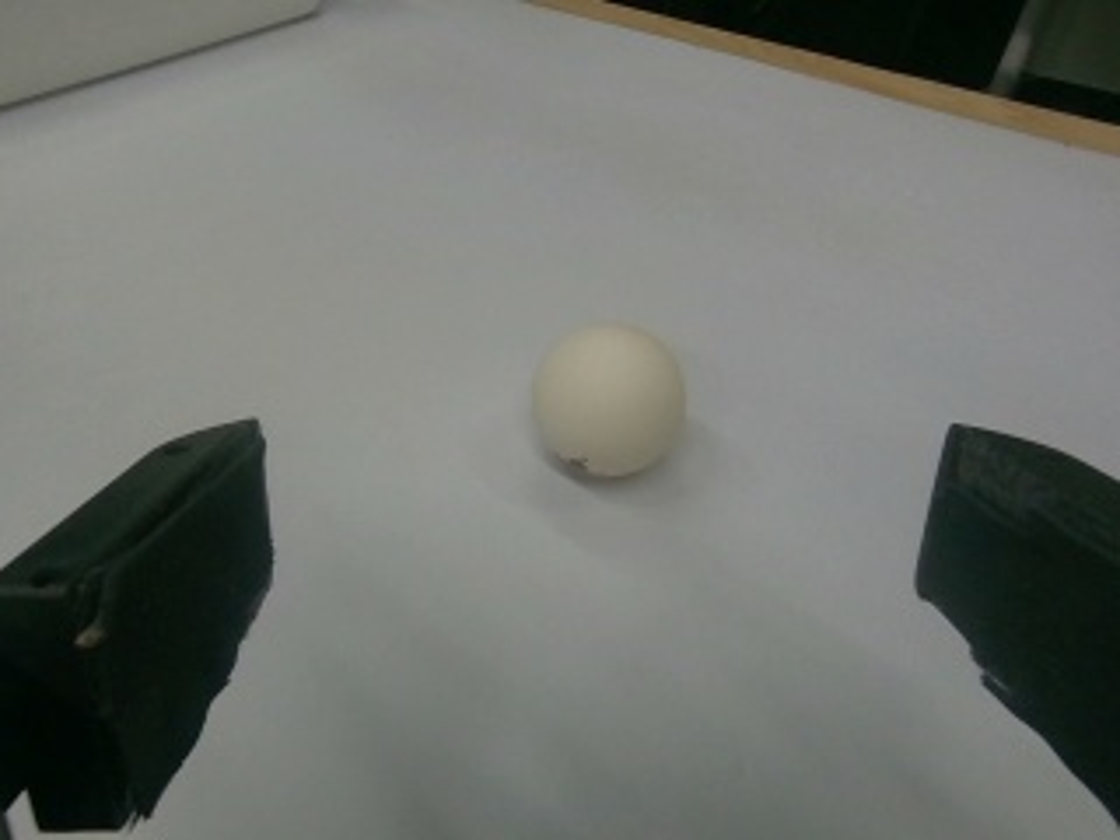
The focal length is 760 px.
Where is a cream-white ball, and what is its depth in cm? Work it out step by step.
Position in the image: (607, 383)
Edge pixels: (533, 400), (684, 400)
Apparent span = 684 - 533 = 151 px
Actual span ≈ 3.8 cm
Depth = focal length × actual span / apparent span = 760 × 3.8 / 151 = 19.1 cm
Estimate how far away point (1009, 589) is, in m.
0.08
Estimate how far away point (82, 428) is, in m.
0.22
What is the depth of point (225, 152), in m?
0.35
